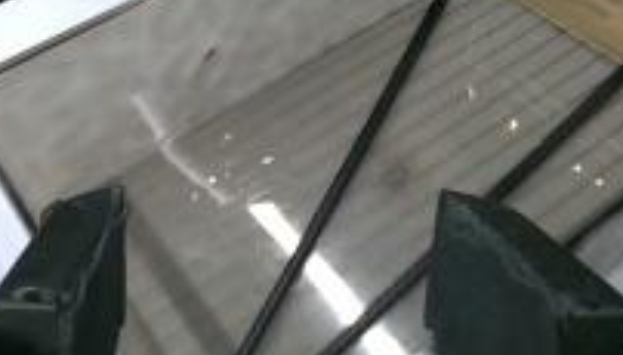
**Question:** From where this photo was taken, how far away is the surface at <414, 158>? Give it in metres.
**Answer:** roughly 0.281 m

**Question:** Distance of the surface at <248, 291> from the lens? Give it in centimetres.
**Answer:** roughly 24.7 cm

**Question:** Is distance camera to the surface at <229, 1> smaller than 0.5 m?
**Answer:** yes

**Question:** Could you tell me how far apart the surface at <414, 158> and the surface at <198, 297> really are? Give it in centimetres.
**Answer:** roughly 10.4 cm

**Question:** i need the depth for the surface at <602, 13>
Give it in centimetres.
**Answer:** roughly 31.7 cm

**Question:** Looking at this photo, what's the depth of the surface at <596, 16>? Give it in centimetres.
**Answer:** roughly 31.8 cm

